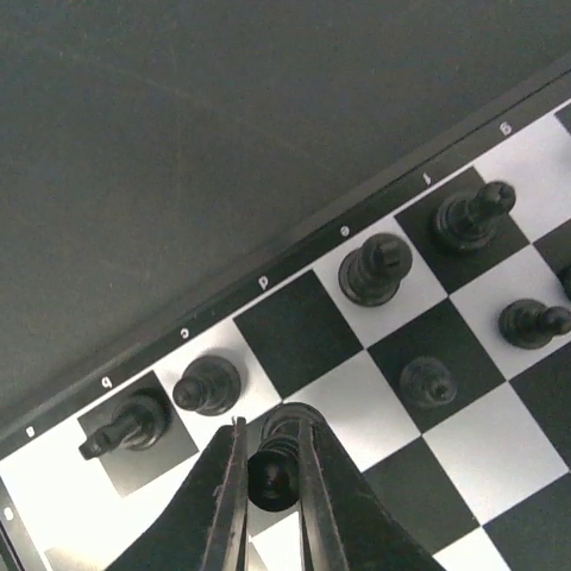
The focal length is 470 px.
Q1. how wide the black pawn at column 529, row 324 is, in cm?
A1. 1.4 cm

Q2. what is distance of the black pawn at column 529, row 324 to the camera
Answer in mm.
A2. 134 mm

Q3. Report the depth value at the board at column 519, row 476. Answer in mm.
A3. 140 mm

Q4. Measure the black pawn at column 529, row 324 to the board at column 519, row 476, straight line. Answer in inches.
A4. 1.9 in

